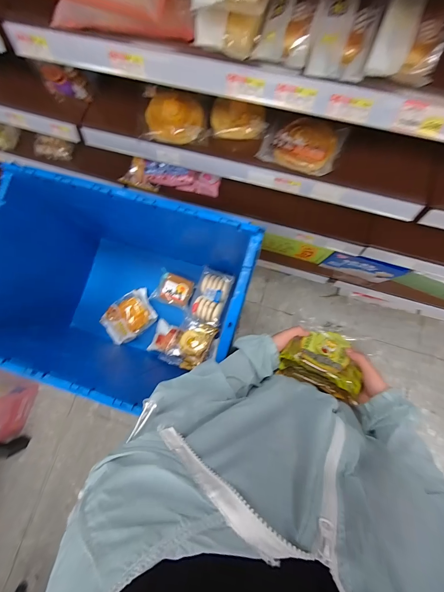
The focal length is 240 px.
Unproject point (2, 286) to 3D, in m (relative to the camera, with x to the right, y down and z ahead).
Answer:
(-0.565, -0.026, 0.625)

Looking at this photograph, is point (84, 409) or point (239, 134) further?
point (84, 409)

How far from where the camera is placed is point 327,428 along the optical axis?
10.00 inches

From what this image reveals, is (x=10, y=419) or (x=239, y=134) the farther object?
(x=10, y=419)

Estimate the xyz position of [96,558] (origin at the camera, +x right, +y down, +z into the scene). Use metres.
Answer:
(-0.073, 0.152, 0.140)

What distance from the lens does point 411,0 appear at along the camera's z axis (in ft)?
1.070

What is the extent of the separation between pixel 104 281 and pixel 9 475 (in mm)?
1328

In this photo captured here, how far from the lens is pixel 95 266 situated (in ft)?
2.903

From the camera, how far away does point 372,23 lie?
336 millimetres

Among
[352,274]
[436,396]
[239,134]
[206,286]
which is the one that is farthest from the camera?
[436,396]

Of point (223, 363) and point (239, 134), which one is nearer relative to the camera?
point (223, 363)

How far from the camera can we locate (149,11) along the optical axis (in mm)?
323

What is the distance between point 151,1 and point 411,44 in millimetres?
352

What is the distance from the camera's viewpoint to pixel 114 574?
0.136 meters

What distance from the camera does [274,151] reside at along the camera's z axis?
1.934 ft

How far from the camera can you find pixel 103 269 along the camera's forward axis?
2.956 feet

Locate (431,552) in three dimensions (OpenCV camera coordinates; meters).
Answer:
(0.148, 0.182, 0.172)

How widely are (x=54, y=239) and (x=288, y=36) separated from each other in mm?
740

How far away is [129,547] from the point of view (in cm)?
14.6

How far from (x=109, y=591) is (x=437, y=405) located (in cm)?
168.2

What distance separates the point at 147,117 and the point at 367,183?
0.596m

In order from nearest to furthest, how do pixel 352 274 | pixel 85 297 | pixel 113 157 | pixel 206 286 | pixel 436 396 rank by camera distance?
pixel 206 286 → pixel 85 297 → pixel 113 157 → pixel 352 274 → pixel 436 396

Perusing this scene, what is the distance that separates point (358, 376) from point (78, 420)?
5.089 ft
